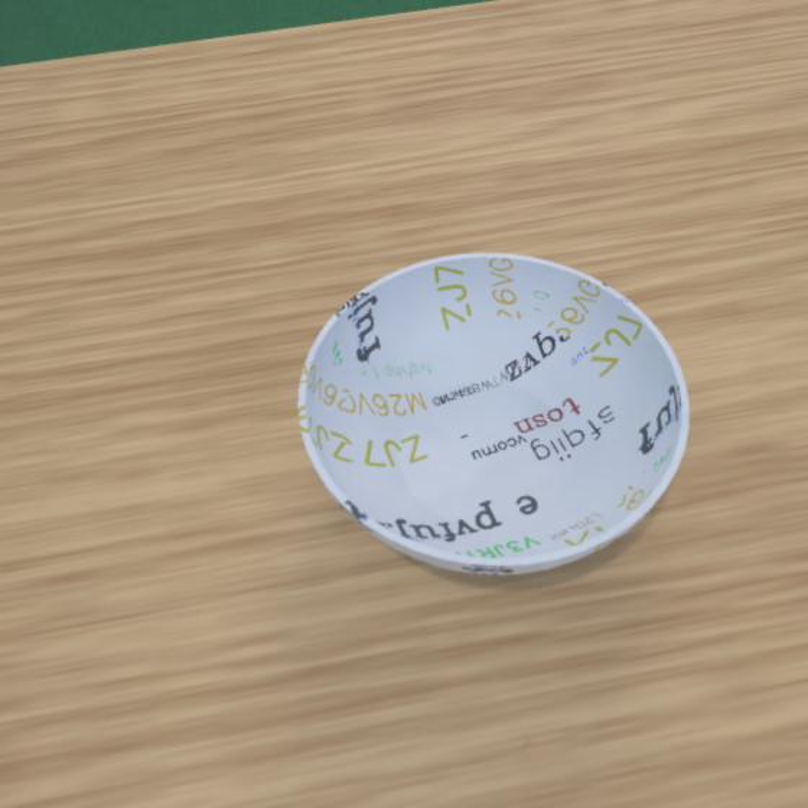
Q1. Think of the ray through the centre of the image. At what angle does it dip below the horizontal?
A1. ~54 degrees

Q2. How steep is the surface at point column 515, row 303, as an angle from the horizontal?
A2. ~56 degrees

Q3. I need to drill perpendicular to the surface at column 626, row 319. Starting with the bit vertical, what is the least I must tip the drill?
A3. ~80 degrees

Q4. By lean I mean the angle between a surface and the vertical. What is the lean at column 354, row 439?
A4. ~45 degrees

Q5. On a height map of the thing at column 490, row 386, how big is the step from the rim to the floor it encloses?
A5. ~3.8 centimetres

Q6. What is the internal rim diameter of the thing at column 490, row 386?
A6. ~12.0 centimetres

